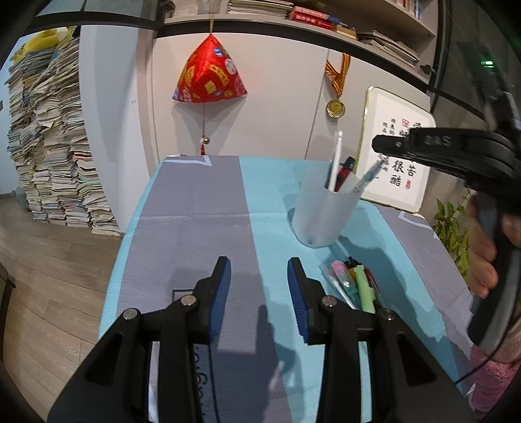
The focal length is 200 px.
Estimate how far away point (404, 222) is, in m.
0.331
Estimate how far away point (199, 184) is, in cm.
33.4
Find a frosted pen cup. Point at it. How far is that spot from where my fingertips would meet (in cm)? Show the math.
Where the fingertips would meet: pixel (261, 264), depth ≈ 13.1 cm
Frosted pen cup: pixel (322, 212), depth ≈ 22.3 cm
Ahead = object depth − fingertip depth = 22.3 − 13.1 = 9.2 cm
Right of the fingertips ≈ 7.1 cm
Down from the fingertips ≈ -3.5 cm
Total distance = √(ahead² + right² + down²) = √(9.2² + 7.1² + (-3.5)²) = 12.1 cm
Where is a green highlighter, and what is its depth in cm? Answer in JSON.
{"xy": [366, 293], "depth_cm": 19.2}
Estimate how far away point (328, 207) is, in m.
0.216
